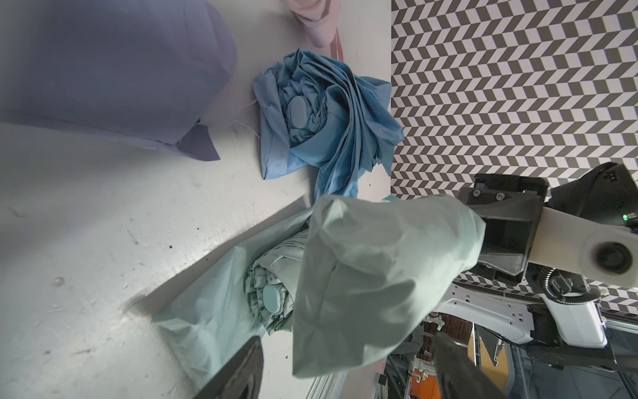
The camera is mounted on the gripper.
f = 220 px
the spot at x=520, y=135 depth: 56.2 centimetres
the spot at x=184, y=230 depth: 14.4 centimetres
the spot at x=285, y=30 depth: 20.6 centimetres
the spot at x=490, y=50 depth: 51.4 centimetres
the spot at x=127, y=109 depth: 8.5 centimetres
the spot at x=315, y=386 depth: 34.7 centimetres
